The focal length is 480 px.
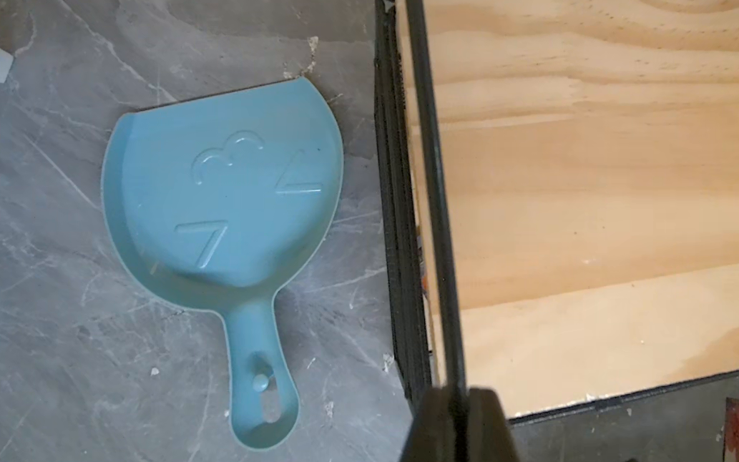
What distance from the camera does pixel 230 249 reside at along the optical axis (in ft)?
1.09

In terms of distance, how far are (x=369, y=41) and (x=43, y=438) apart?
29.9 cm

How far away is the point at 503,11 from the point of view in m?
0.17

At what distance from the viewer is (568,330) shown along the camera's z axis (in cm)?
16.5

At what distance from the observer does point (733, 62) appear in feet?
0.56

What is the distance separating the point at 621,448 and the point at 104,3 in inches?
17.75

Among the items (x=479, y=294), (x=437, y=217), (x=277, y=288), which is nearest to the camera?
(x=437, y=217)

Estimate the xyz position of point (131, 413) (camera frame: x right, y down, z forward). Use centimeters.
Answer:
(-13.6, 9.7, 33.2)

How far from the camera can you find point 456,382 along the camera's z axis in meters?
0.10

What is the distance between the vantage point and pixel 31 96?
337 mm

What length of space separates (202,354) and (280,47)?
0.19 m

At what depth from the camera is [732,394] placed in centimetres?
33.3

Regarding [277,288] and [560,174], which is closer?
[560,174]

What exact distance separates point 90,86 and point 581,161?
1.037 ft

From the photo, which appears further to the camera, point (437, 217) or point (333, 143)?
point (333, 143)

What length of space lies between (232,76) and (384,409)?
230mm

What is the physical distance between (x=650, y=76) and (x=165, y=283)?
0.29m

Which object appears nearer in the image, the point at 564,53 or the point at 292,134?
the point at 564,53

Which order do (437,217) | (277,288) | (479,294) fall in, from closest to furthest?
(437,217) < (479,294) < (277,288)

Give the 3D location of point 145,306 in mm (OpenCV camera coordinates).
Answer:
(-134, 40, 334)

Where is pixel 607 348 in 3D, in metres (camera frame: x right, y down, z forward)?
(0.084, 0.038, 0.165)

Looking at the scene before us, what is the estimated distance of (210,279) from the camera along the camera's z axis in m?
0.33

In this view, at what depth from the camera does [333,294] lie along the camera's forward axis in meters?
0.33
